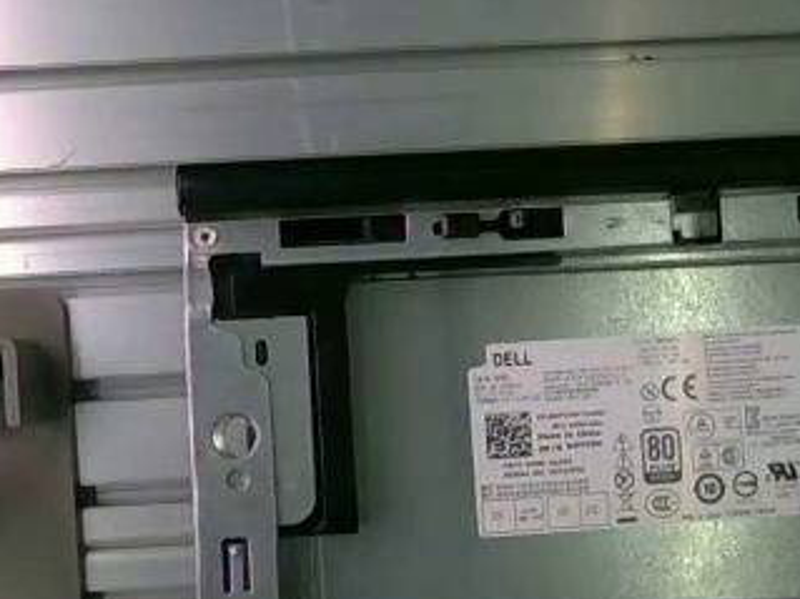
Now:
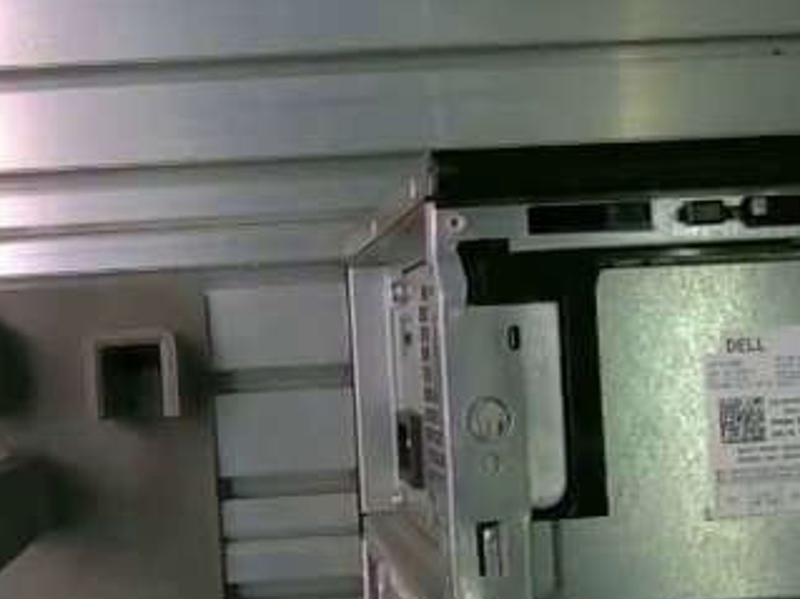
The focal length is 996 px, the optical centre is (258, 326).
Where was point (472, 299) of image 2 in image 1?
[217, 314]
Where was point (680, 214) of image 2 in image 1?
[436, 227]
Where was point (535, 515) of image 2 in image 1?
[282, 531]
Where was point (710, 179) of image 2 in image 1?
[468, 191]
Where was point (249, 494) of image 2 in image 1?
[108, 502]
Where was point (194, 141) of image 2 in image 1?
[55, 149]
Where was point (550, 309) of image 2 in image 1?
[299, 324]
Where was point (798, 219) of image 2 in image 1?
[558, 231]
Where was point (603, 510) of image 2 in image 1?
[353, 525]
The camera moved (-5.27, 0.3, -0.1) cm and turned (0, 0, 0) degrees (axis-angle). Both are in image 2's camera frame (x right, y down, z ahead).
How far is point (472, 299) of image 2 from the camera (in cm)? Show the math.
In image 1: (217, 314)
Lens distortion: small
Without the rotation = (217, 314) rotated by (0, 0, 0) degrees = (217, 314)
Shift in x = 217 − 472 = -255 px
Pixels from centre = 217 − 258 = -41 px
Depth = (focal length × move right − pixels from centre × move ahead) / shift = (996 × (-5.27) − (-41) × (-0.1)) / (-255) = (-5248.92 − 4.1) / (-255) = -5253.02 / (-255) = 20.6 cm
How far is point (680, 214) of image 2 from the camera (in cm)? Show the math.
In image 1: (436, 227)
Lens distortion: small
Without the rotation = (436, 227) rotated by (0, 0, 0) degrees = (436, 227)
Shift in x = 436 − 680 = -244 px
Pixels from centre = 436 − 258 = 178 px
Depth = (focal length × move right − pixels from centre × move ahead) / shift = (996 × (-5.27) − 178 × (-0.1)) / (-244) = (-5248.92 − (-17.8)) / (-244) = -5231.12 / (-244) = 21.4 cm
